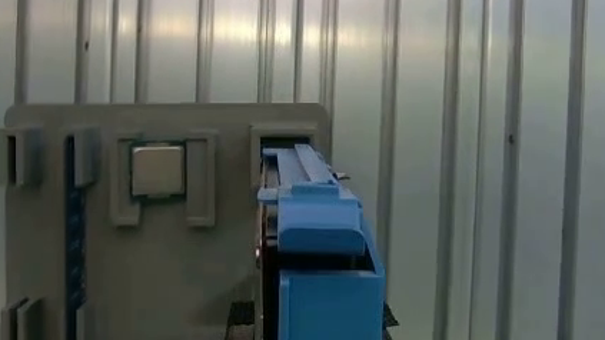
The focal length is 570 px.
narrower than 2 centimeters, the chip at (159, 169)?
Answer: Nope
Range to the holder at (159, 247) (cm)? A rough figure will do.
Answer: I'd say 36 centimeters.
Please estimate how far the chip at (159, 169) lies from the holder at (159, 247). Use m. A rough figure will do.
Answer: I get 0.05 meters.
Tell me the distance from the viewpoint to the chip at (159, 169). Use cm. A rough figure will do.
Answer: It's roughly 35 centimeters from the lens.
